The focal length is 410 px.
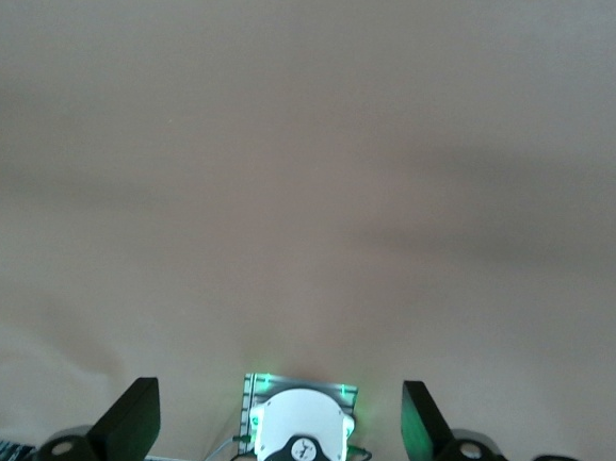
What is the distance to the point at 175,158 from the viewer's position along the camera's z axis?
533 mm

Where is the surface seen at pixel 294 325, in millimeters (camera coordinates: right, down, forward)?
(-21, 148, 642)

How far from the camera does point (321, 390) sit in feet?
2.306

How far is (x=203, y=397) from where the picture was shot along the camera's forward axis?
72.2 cm

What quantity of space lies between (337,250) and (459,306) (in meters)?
0.208

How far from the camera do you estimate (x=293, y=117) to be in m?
0.504

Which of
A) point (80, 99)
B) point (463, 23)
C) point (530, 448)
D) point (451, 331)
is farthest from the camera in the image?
point (530, 448)

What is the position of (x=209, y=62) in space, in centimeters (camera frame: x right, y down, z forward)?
(-11.4, -19.5, 48.1)

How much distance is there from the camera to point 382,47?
466mm

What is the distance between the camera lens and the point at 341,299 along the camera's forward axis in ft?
2.024

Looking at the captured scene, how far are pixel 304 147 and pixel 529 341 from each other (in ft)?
1.522

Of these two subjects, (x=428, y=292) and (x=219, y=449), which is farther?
(x=219, y=449)

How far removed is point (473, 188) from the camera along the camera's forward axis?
1.749ft

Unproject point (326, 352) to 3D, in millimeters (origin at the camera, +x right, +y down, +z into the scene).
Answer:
(30, 199, 665)

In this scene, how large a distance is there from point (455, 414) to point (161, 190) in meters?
0.615

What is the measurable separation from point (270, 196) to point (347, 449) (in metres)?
0.516

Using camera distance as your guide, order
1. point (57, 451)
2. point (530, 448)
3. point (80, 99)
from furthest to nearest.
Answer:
point (530, 448)
point (80, 99)
point (57, 451)

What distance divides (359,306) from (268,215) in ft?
0.649

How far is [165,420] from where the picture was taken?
75.2cm

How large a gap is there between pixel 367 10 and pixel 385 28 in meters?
0.027

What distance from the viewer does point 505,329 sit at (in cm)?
62.9

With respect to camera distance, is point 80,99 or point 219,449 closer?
point 80,99

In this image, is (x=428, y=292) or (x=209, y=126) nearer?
(x=209, y=126)
